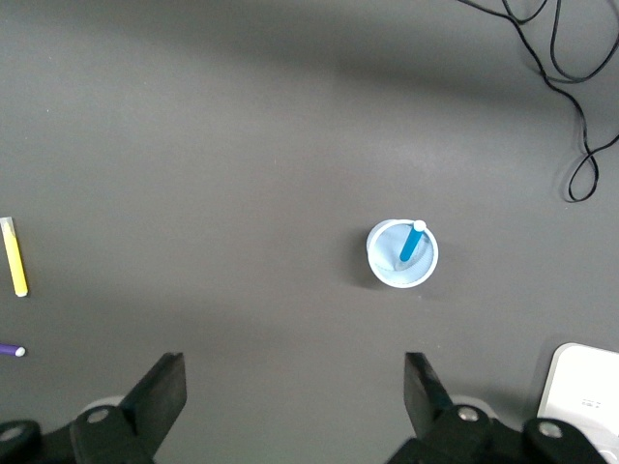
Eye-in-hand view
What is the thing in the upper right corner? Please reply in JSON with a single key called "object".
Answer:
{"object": "black cable"}
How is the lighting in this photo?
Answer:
The lighting is soft and somewhat dim, with gentle shadows across the grey surface.
More than 20 centimeters between the camera and the pale blue tumbler at (400, 257)? Reply YES or NO.
Answer:
YES.
Pixel (552, 401) and the pale blue tumbler at (400, 257): distance?
Answer:
33.3 centimeters.
How far is pixel (377, 80) from where the picture was taken?
Answer:
56.3 centimeters.
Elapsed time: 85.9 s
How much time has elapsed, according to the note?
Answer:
The elapsed time is 85.9 s.
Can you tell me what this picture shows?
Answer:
Seen from above, a grey surface holds a white cup with a blue marker-like stick in it, a yellow and a purple stick at the left edge, a black cable at the upper right and a white device at the lower right, with two dark gripper fingers at the bottom.
